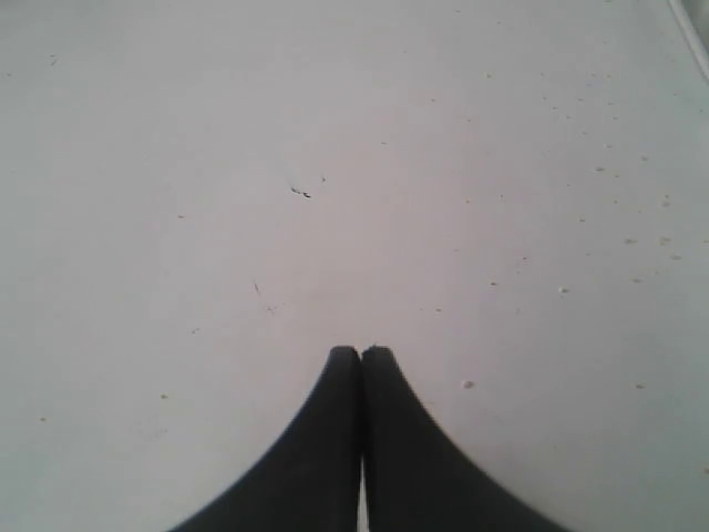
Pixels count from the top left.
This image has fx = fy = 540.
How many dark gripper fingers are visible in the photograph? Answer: Two
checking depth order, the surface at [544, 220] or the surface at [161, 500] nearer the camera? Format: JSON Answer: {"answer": "surface at [161, 500]"}
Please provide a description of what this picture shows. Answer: The picture shows a pale, scuffed surface scattered with small specks and dark marks, with a dark gripper extending into view from the bottom edge.
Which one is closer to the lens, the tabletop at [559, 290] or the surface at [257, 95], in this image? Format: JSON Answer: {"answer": "tabletop at [559, 290]"}
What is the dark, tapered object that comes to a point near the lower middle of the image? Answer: A robot gripper
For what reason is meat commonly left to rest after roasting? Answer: Resting allows the meat to retain more of its juices when it is carved.
